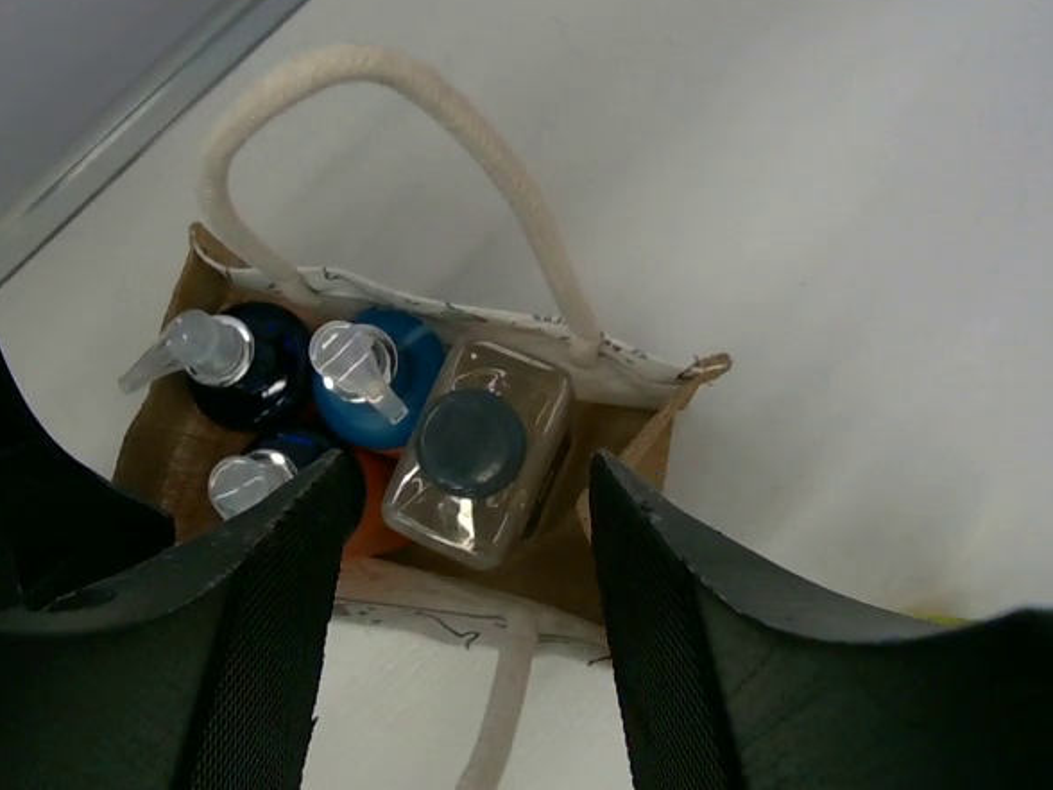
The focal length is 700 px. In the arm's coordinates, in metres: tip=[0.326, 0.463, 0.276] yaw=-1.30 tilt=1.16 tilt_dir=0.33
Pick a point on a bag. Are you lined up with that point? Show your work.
Bag: at (373, 588)
Spot straight below the gripper: (498, 495)
Error right in the picture ~ -0.057 m
Error up in the picture ~ -0.030 m
Picture right, in the arm's axes = (cos(yaw), sin(yaw)) = (cos(-1.30), sin(-1.30)) = (0.267, -0.964)
Picture up, in the arm's axes = (-sin(yaw), cos(yaw)) = (0.964, 0.267)
Move = error right * picture right + error up * picture up = -0.057 * (0.267, -0.964) + (-0.030) * (0.964, 0.267) = (-0.044, 0.047) m
New position = tip + move = (0.326, 0.463) + (-0.044, 0.047) = (0.282, 0.510) m
Length of the move = sqrt((-0.044)**2 + 0.047**2) = 0.064 m
Lined up (within 0.02 m)? 0.064 >= 0.02, so no
